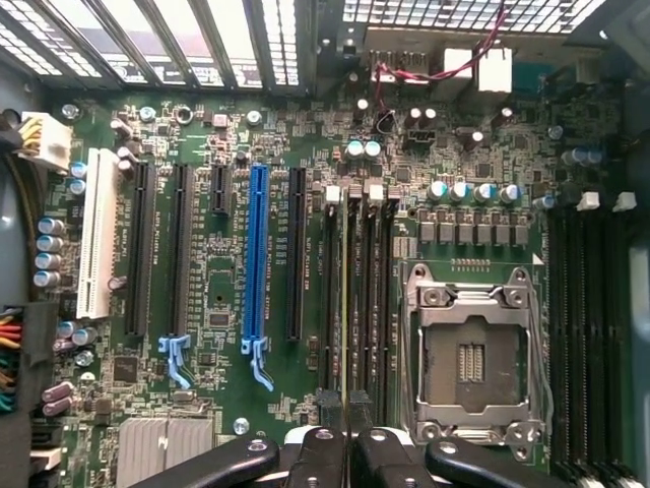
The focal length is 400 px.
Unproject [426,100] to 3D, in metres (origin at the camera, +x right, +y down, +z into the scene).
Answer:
(0.058, -0.084, 0.225)

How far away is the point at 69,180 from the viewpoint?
0.701ft

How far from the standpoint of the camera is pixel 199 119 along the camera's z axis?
0.724 ft

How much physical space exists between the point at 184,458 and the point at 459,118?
0.23m

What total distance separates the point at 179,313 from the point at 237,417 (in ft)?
0.20

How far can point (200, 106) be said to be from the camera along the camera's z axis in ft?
0.73

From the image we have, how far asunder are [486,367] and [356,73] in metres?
0.18

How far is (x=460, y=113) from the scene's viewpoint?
0.23 m

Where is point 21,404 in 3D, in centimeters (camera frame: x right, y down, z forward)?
(-14.1, 7.2, 18.4)

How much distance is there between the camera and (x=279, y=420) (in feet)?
0.69

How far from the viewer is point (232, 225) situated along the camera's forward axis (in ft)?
0.71

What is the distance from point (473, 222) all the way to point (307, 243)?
9.3 cm

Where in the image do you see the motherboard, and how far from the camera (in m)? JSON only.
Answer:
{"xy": [223, 294], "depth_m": 0.214}

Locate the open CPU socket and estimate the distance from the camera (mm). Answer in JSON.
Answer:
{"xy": [477, 357], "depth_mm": 215}

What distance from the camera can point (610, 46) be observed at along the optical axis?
0.654ft

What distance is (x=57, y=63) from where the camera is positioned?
0.20 m
